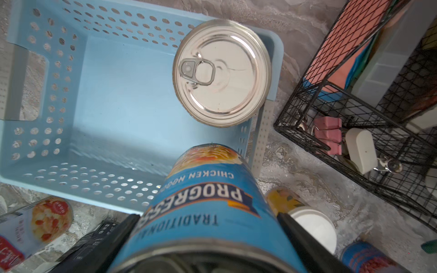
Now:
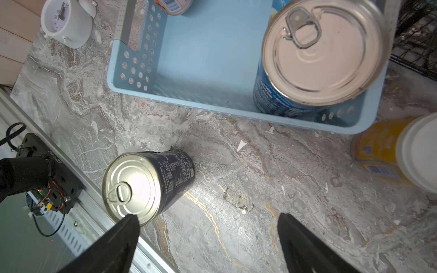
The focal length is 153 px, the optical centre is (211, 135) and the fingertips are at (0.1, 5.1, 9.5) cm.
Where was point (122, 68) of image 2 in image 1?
[13, 148]
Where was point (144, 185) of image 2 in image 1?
out of view
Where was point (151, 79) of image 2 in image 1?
[65, 138]
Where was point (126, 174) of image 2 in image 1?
out of view
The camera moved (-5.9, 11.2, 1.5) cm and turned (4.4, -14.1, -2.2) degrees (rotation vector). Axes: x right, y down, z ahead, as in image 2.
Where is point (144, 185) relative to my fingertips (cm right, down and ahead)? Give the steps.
Same point in image 1: out of view, so can't triangulate
Estimated depth ≈ 16.2 cm
Right of the camera ≈ -7.0 cm
Down from the camera ≈ 4.9 cm
From the fingertips = (right, down, depth) - fingertips = (-7.0, 4.9, 16.2) - (0.1, 5.1, 9.5) = (-7.1, -0.2, 6.7) cm
Is that point where the fingertips would close? no
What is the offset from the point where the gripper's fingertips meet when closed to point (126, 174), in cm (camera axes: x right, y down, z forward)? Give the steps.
Same point in image 1: out of view, so can't triangulate
Estimated depth ≈ 16.8 cm
Right of the camera ≈ -9.3 cm
Down from the camera ≈ 4.0 cm
From the fingertips = (right, down, depth) - fingertips = (-9.3, 4.0, 16.8) - (0.1, 5.1, 9.5) = (-9.4, -1.1, 7.3) cm
Is that point where the fingertips would close? no
